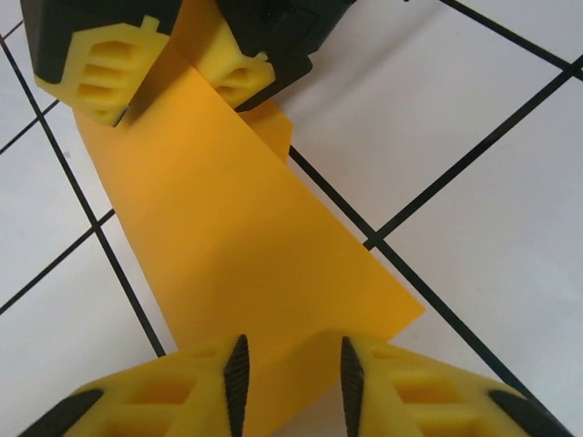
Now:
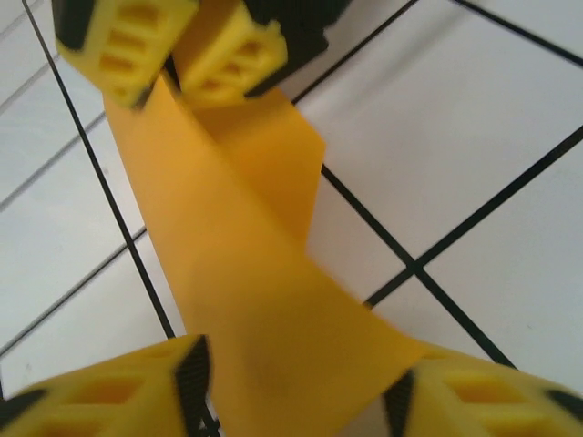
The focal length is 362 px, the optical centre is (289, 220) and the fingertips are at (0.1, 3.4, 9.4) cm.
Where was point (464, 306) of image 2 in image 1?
[420, 273]
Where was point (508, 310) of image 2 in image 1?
[460, 276]
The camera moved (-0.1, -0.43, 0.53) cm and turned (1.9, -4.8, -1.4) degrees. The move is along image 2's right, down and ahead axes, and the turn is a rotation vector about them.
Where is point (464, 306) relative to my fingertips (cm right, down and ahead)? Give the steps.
In image 1: (420, 273)
Lens distortion: small
Without the rotation = (420, 273) rotated by (-1.9, 4.8, 1.4) degrees = (455, 291)
Shift in y = 291 - 306 = -15 px
Pixels from centre = 291 - 220 = 71 px
Depth = (focal length * move down - pixels from centre * move ahead) / shift = (362 * (-0.43) - 71 * 0.53) / (-15) = (-155.66 - 37.63) / (-15) = -193.29 / (-15) = 12.9 cm
Right of the camera = (x - centre x) * depth / focal length = (464 - 289) * 12.9 / 362 = 6.2 cm
Down from the camera = (y - centre y) * depth / focal length = (306 - 220) * 12.9 / 362 = 3.1 cm
Offset = (right, down, depth) - fingertips = (6.2, 3.1, 12.9) - (0.1, 3.4, 9.4) = (6.1, -0.3, 3.5) cm
If I closed now, would that point be between the fingertips? no
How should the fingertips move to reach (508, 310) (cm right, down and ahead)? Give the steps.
In image 1: (460, 276)
Lens distortion: small, but the parallax is too slight for a reliable depth
Estimated depth: about 11.7 cm
Right of the camera: about 7.2 cm
Down from the camera: about 3.0 cm
Offset = (right, down, depth) - fingertips = (7.2, 3.0, 11.7) - (0.1, 3.4, 9.4) = (7.1, -0.4, 2.3) cm
If I closed now, would that point be between the fingertips? no
